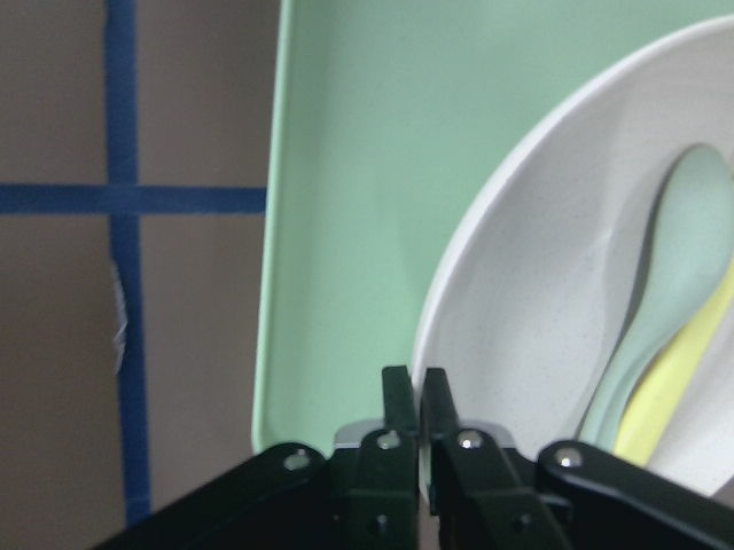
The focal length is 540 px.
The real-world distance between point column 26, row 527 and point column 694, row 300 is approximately 0.259 meters.
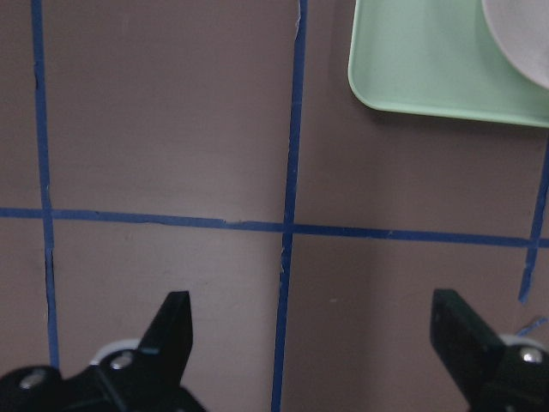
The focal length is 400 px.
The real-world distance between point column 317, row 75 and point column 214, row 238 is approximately 0.182 meters.
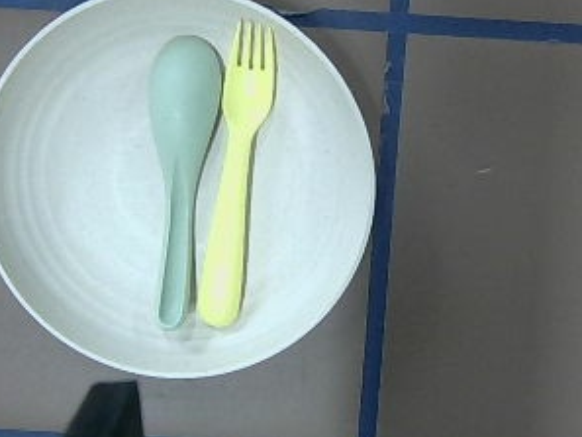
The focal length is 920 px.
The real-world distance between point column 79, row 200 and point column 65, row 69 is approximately 0.070 meters.
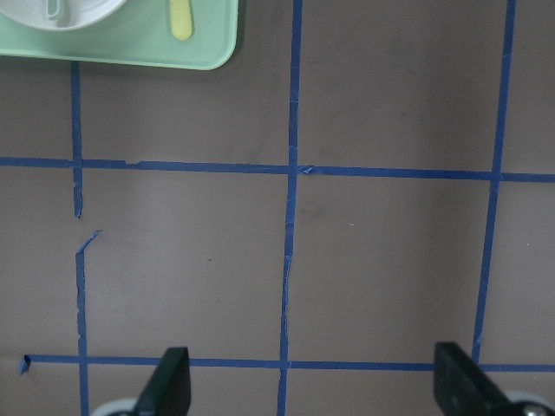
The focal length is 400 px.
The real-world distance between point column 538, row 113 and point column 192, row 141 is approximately 0.400 meters.
